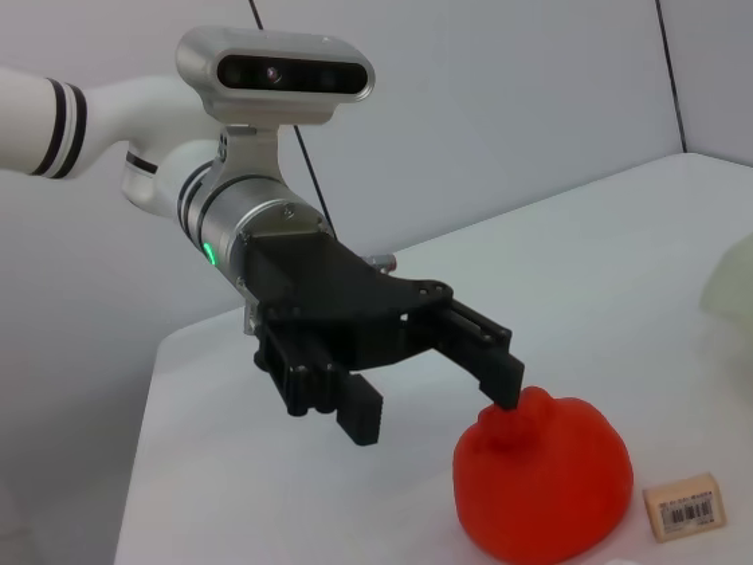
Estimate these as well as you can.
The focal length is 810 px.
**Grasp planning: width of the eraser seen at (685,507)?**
approx. 32 millimetres

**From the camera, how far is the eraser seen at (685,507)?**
approx. 355 millimetres

